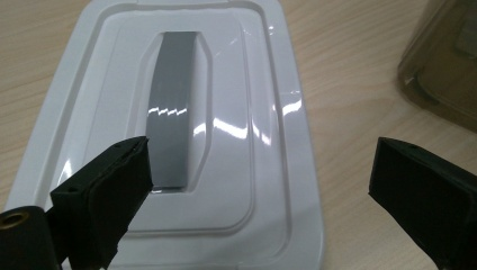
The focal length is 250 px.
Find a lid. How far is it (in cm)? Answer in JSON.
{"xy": [232, 218], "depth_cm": 14.0}
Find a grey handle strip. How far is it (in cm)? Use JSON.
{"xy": [168, 132], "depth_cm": 14.8}
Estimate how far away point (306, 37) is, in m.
0.20
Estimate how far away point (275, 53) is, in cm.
18.6
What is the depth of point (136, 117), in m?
0.17
